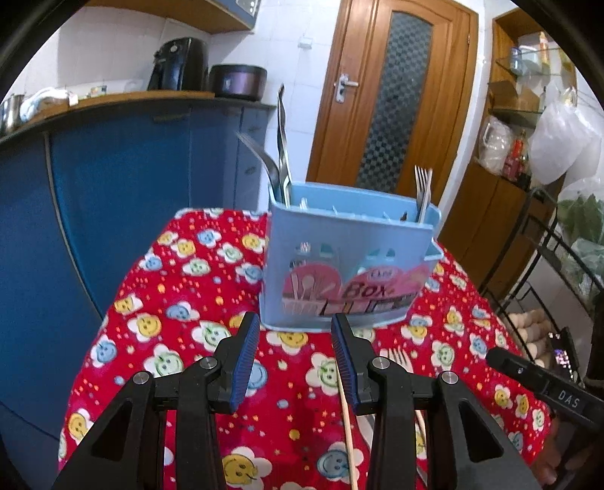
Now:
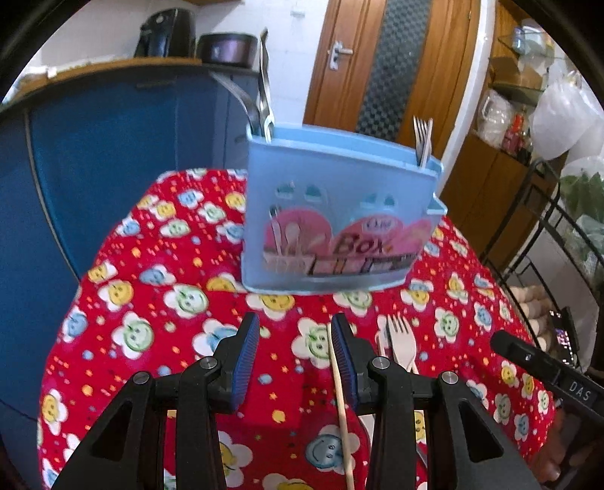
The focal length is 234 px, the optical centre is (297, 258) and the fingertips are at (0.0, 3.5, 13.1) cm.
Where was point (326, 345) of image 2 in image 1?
[335, 376]
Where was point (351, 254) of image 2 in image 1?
[358, 298]
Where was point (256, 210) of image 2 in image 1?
[277, 262]
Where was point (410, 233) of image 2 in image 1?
[409, 278]
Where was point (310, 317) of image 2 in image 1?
[322, 352]
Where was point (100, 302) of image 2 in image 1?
[129, 333]
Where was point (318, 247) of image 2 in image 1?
[329, 293]
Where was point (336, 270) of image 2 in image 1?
[344, 311]
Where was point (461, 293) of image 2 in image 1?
[458, 325]
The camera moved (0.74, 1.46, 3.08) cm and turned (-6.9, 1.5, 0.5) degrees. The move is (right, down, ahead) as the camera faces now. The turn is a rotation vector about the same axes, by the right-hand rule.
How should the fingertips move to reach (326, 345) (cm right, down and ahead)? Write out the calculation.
In image 1: (335, 376)
Lens distortion: too large to triangulate
Estimated depth ≈ 17.3 cm
Right of the camera ≈ 2.3 cm
Down from the camera ≈ 6.8 cm
From the fingertips = (right, down, depth) − fingertips = (2.3, 6.8, 17.3) − (0.0, 3.5, 13.1) = (2.3, 3.3, 4.2) cm
Between the fingers? no
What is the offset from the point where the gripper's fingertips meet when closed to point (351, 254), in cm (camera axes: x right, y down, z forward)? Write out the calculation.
In image 1: (358, 298)
Lens distortion: small
With the camera's turn undone = (358, 298) rotated by (6.9, -1.5, -0.5) degrees = (351, 269)
Parallax in y = 269 − 254 = 15 px
Pixels from centre = 269 − 258 = 11 px
Depth = (focal length × move down − pixels from centre × move ahead) / parallax = (234 × 1.46 − 11 × 3.08) / 15 = (341.64 − 33.88) / 15 = 307.76 / 15 = 20.5 cm
Right of the camera ≈ 4.9 cm
Down from the camera ≈ -0.3 cm
From the fingertips = (right, down, depth) − fingertips = (4.9, -0.3, 20.5) − (0.0, 3.5, 13.1) = (4.9, -3.8, 7.4) cm
Between the fingers? no
